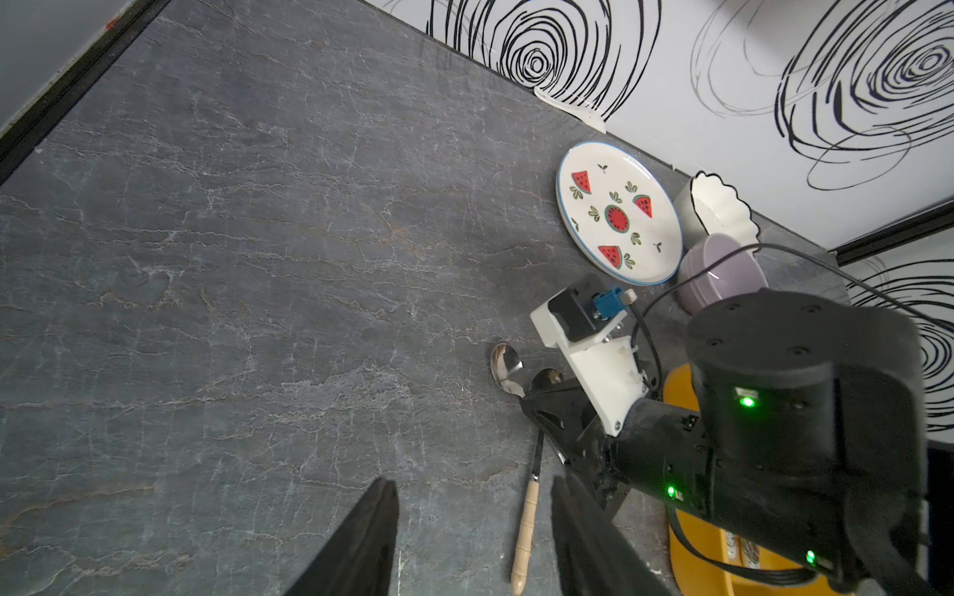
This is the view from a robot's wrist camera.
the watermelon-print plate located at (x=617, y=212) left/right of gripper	Right.
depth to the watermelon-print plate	45.5cm.
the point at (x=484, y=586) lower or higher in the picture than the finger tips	Lower.
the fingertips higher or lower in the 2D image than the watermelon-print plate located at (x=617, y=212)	Lower.
